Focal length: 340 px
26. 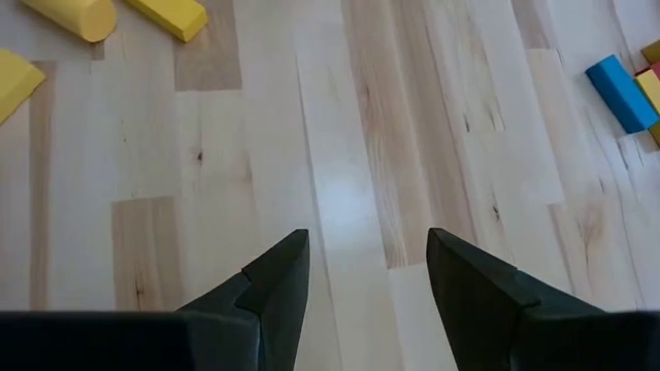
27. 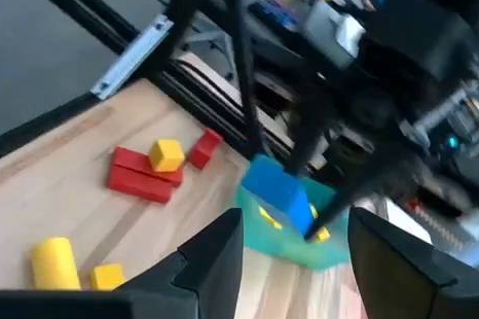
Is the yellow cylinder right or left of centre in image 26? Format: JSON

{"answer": "left"}

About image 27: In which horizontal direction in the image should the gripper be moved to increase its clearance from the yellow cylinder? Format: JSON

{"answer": "right"}

